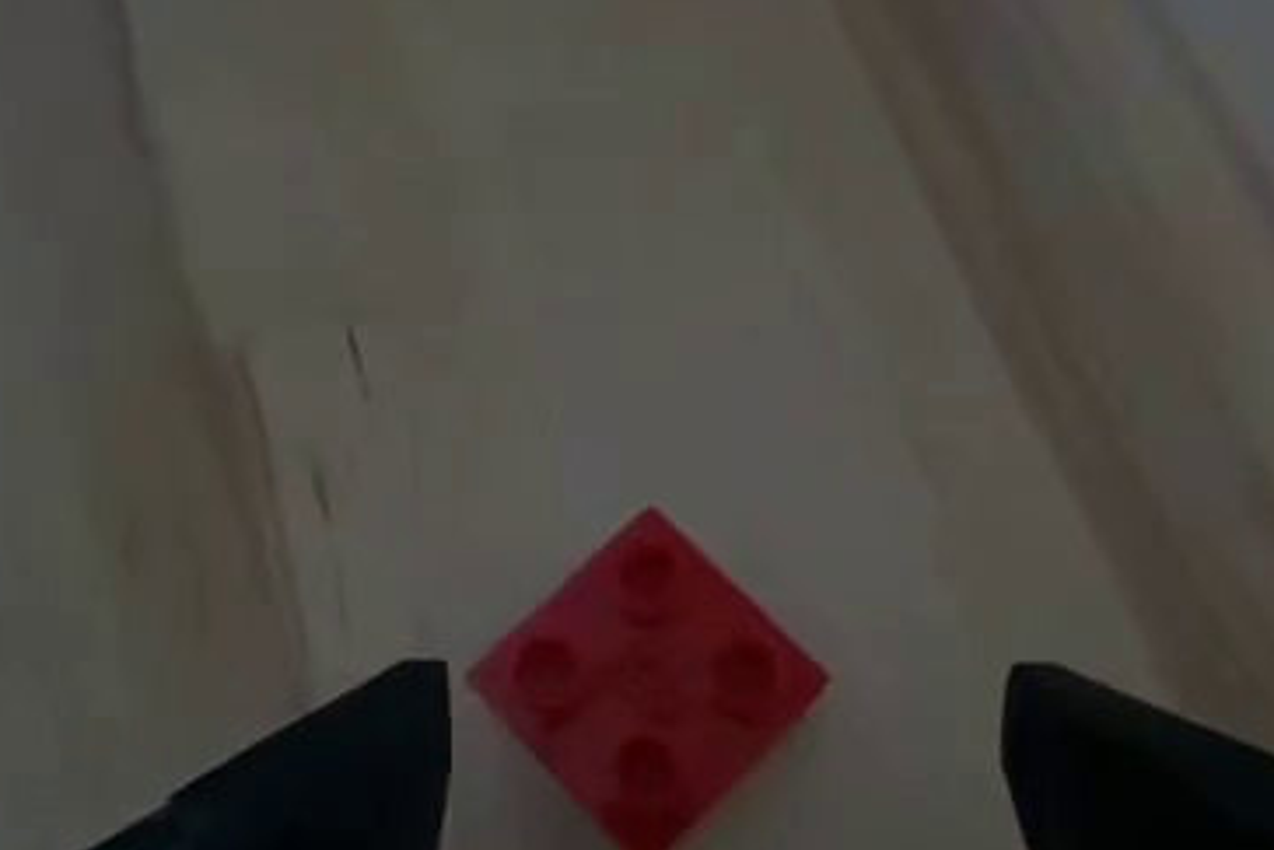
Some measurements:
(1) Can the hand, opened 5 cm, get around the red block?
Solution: Yes.
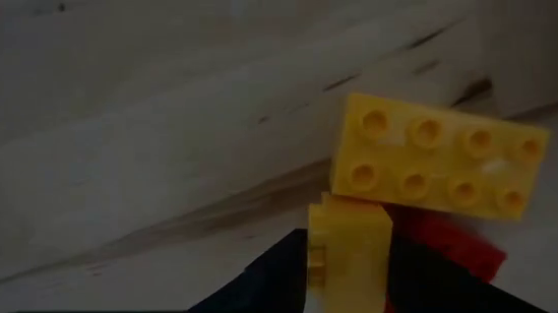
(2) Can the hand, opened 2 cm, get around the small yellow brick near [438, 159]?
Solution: No.
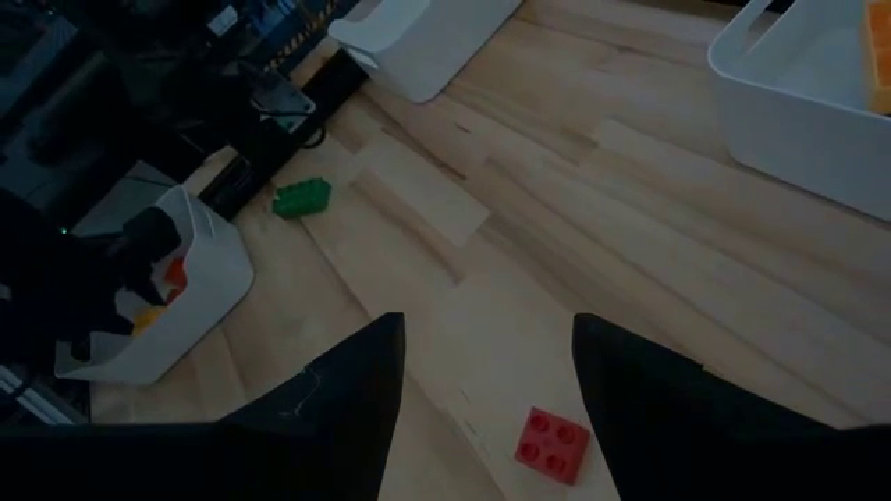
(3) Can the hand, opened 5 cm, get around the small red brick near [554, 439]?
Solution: Yes.
